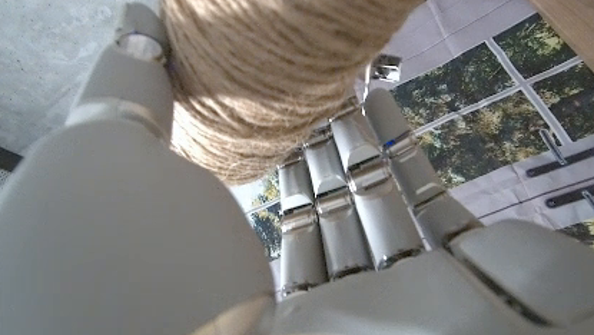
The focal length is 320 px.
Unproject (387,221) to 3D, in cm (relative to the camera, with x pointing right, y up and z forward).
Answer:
(3.0, -1.7, 10.6)

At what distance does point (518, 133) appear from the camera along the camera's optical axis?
49.6 centimetres

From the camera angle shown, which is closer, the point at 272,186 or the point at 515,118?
the point at 515,118

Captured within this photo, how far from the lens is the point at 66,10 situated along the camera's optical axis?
34.91 inches

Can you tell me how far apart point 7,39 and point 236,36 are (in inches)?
46.32

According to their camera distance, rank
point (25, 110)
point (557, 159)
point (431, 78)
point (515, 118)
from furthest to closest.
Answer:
point (25, 110) → point (431, 78) → point (515, 118) → point (557, 159)

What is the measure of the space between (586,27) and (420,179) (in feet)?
1.78

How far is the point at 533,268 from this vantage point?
0.06m

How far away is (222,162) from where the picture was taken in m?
0.12

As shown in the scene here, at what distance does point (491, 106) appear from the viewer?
0.54m

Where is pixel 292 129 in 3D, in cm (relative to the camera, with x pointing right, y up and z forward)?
(-0.2, 1.1, 10.6)

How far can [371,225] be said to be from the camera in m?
0.11

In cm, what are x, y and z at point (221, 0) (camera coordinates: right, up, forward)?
(-1.9, 3.8, 8.2)

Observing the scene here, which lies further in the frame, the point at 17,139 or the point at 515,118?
the point at 17,139

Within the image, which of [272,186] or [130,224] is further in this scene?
[272,186]

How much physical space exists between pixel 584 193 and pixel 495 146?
122 mm

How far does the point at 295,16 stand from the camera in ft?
0.26

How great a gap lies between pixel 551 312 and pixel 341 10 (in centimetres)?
7.1

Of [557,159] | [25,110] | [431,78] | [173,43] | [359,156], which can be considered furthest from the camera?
[25,110]

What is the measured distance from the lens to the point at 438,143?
1.789ft

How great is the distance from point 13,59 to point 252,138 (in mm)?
1203

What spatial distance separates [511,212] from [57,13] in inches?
44.67

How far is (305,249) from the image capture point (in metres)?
0.12
